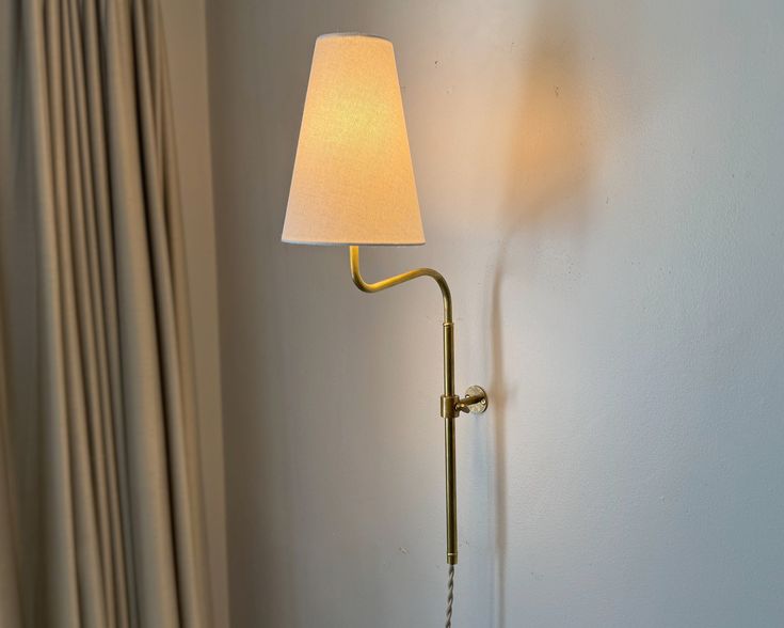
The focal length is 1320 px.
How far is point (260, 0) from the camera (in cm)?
178.0
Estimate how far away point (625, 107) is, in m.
1.338
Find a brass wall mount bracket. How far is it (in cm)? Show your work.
Pixel: (464, 403)
Edge pixels: (441, 409), (486, 396)
Size in pixels = sqrt((486 - 441)**2 + (409 - 396)**2) = 47 px
Actual size ~ 5.4 cm
Distance from the camera = focal length * actual size / size in pixels = 1320 * 5.4 / 47 = 151.7 cm
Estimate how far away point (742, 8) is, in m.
1.246
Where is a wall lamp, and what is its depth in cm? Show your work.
Pixel: (367, 191)
Edge pixels: (324, 37), (452, 571)
Size in pixels = sqrt((452 - 324)**2 + (571 - 37)**2) = 549 px
Actual size ~ 54.8 cm
Distance from the camera = focal length * actual size / size in pixels = 1320 * 54.8 / 549 = 131.8 cm
